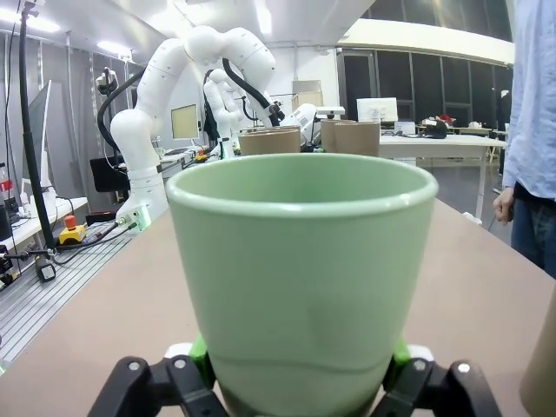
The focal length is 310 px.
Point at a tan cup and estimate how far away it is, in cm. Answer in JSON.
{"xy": [279, 139], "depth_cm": 39.8}
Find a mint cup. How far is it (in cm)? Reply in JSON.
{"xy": [301, 245], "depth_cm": 5.8}
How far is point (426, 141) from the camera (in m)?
1.79
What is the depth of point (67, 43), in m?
3.22
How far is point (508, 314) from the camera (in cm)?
23.2
